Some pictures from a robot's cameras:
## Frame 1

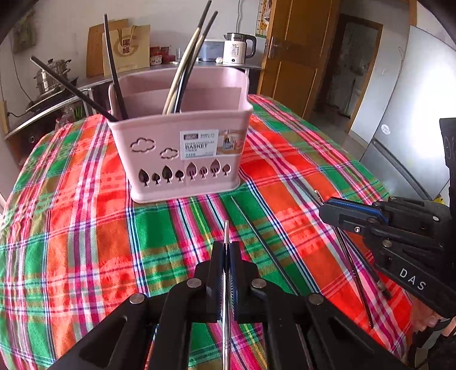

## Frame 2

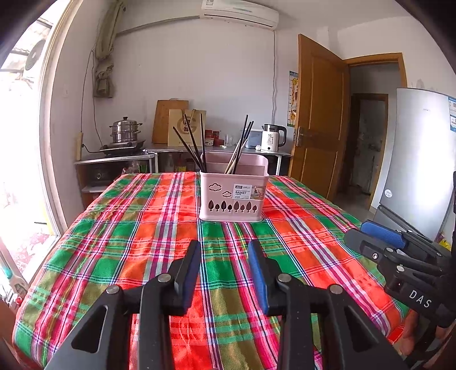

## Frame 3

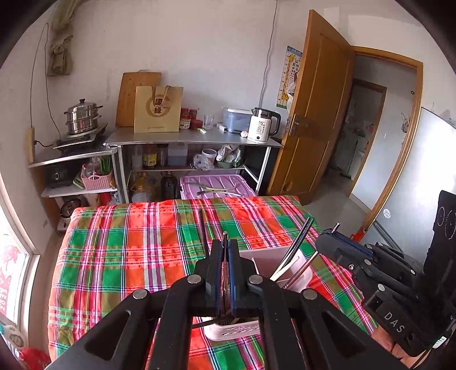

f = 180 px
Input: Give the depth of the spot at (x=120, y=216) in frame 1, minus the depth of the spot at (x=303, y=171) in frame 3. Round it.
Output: -136 cm
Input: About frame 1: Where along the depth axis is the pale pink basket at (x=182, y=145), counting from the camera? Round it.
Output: 18 cm
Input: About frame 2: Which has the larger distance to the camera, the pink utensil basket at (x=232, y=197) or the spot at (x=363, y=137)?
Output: The spot at (x=363, y=137)
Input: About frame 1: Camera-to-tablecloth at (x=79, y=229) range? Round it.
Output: 17 cm
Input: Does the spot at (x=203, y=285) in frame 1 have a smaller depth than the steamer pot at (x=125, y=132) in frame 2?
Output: Yep
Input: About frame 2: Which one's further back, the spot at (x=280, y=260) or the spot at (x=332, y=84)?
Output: The spot at (x=332, y=84)
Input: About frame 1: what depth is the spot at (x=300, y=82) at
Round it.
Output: 135 cm
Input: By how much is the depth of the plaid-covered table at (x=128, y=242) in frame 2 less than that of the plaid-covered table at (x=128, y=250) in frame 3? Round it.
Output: 5 cm
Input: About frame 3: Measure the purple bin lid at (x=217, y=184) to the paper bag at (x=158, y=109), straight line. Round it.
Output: 71 cm
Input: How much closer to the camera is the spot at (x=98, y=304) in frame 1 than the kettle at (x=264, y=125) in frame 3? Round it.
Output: 96 cm
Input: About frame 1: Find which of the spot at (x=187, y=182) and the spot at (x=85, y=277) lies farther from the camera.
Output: The spot at (x=187, y=182)
